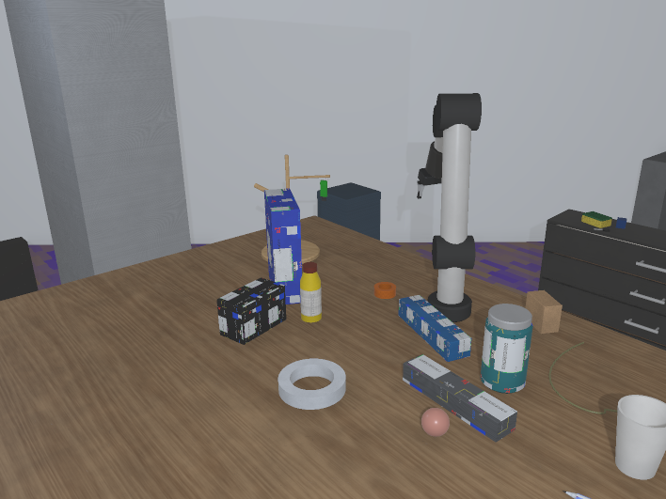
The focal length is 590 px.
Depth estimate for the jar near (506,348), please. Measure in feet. 3.2 feet, roughly.
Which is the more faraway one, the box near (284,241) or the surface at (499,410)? It's the box near (284,241).
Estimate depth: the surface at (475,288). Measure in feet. 4.5 feet, roughly.
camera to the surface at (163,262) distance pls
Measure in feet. It's 5.1 feet away.
